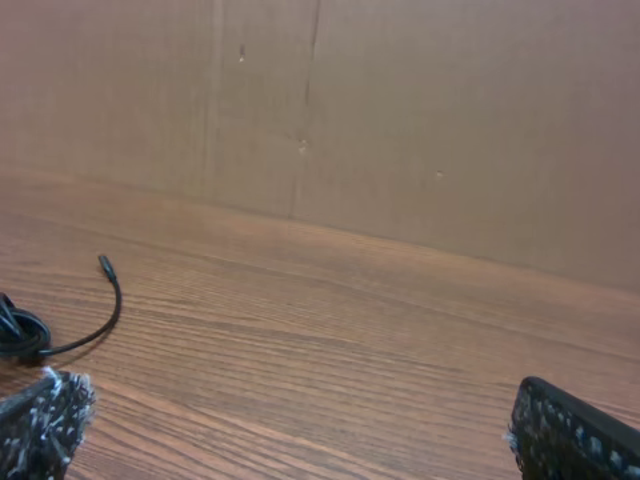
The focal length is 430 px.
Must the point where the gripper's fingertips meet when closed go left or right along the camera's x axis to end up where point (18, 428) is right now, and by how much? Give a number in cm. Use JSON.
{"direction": "left", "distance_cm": 4.6}

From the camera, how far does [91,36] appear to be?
2.033 ft

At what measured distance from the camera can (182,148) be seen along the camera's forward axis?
65.5 centimetres

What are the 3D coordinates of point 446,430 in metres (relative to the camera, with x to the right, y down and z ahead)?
(0.095, 0.144, 0.330)

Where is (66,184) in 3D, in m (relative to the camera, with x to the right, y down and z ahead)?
(-0.405, -0.088, 0.673)

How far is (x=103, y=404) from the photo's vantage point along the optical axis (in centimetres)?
30.7

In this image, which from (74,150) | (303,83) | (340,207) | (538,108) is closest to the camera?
(538,108)

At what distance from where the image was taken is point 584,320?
497 mm

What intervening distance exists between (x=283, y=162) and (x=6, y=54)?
481 millimetres

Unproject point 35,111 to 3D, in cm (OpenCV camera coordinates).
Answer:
(-46.7, -21.1, 68.7)

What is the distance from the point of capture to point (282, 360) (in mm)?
374

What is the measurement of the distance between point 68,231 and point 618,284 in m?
0.722

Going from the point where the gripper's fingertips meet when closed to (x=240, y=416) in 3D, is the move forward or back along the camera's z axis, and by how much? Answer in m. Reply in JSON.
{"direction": "forward", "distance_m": 0.220}

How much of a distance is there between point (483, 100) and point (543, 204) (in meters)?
0.157

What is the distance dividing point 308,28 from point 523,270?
43.2 cm

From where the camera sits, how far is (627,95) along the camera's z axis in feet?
1.662

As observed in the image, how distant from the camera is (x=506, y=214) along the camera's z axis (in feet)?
1.921

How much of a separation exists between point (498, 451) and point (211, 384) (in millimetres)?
219

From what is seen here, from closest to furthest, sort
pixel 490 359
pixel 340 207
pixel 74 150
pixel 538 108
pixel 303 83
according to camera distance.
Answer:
pixel 490 359
pixel 538 108
pixel 303 83
pixel 340 207
pixel 74 150

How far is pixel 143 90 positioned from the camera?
2.079 ft

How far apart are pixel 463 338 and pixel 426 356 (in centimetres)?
5.8

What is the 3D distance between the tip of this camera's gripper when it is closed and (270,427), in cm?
23.9

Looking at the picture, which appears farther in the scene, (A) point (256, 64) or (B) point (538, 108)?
(A) point (256, 64)

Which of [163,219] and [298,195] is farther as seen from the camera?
[298,195]

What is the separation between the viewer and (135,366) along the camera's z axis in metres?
0.344

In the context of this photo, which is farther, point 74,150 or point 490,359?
point 74,150

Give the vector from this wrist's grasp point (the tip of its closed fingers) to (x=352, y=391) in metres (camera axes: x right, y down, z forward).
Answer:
(0.030, 0.088, 0.257)
